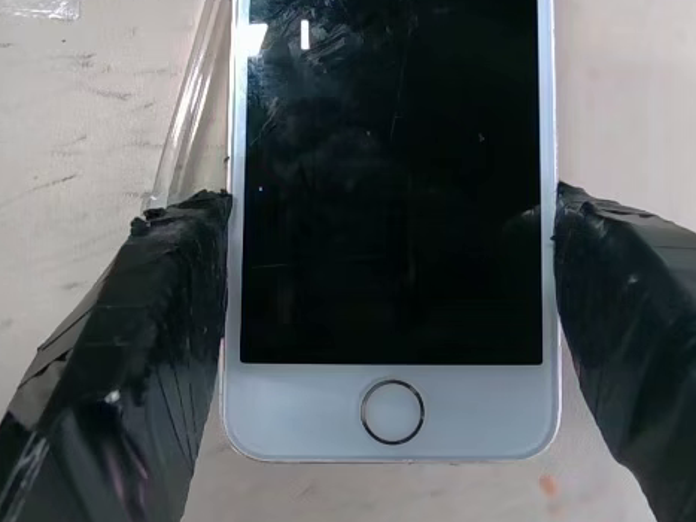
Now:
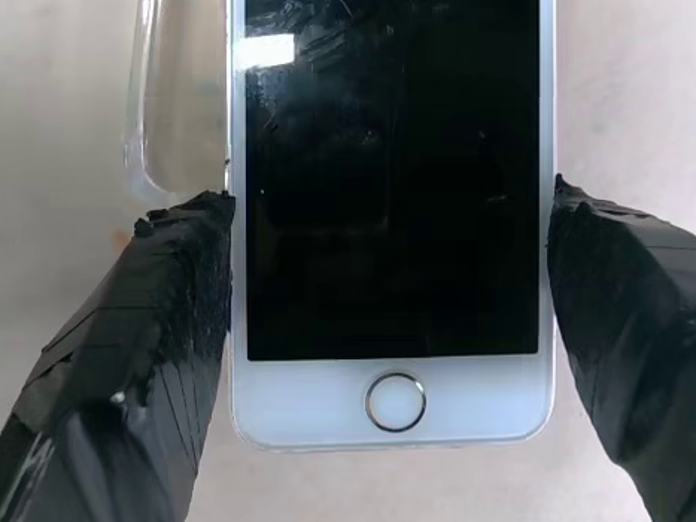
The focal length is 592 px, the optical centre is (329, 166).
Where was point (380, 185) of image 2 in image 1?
moved
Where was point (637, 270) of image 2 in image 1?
on the gripper
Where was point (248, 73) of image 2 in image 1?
moved
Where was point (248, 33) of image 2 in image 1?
moved
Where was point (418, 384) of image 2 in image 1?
moved
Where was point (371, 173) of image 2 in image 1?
moved
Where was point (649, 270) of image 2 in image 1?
on the gripper
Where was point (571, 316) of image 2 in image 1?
on the gripper
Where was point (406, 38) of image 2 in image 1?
moved
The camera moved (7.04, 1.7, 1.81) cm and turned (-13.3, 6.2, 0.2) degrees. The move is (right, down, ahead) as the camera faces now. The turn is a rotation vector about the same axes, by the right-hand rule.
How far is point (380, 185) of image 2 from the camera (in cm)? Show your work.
Same point in image 1: it moved, so can't triangulate
Depth by eye ≈ 9.4 cm
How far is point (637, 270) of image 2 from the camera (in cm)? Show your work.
Same point in image 1: it moves with the camera, so can't triangulate
Depth by eye ≈ 7.0 cm
